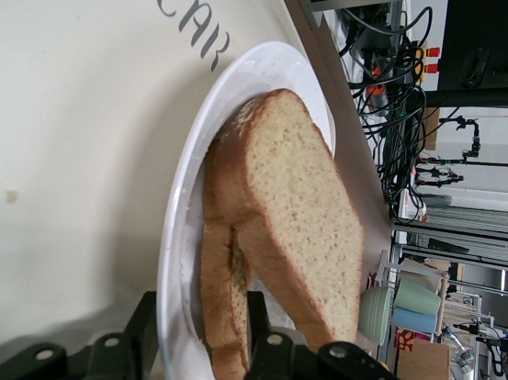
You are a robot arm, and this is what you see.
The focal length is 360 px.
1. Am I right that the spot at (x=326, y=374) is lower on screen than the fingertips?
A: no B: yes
B
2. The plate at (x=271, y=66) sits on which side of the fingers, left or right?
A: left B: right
B
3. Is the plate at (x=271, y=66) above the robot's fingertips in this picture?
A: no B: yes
B
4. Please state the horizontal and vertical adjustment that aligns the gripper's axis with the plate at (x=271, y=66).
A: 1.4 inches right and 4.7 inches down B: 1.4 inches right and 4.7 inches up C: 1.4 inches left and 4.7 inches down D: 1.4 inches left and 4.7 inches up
B
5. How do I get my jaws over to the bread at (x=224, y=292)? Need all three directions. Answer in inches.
0.4 inches right, 0.2 inches up and 0.3 inches forward.
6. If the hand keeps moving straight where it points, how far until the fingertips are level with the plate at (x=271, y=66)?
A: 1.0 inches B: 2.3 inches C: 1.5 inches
C
